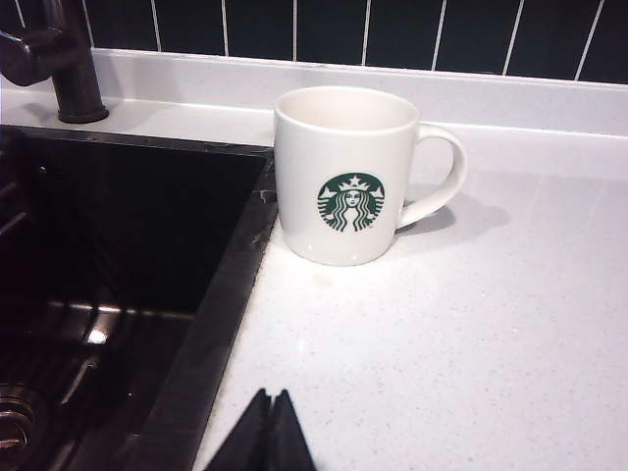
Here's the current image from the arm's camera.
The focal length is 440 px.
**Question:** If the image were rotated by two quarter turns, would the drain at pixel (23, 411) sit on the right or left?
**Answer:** right

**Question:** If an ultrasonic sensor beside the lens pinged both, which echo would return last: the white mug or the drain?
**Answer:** the drain

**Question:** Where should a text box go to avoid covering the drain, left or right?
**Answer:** right

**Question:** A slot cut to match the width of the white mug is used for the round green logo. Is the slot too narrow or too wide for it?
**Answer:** too wide

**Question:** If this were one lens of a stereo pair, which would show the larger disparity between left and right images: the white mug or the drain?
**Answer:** the white mug

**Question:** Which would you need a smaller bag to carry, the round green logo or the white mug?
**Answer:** the round green logo

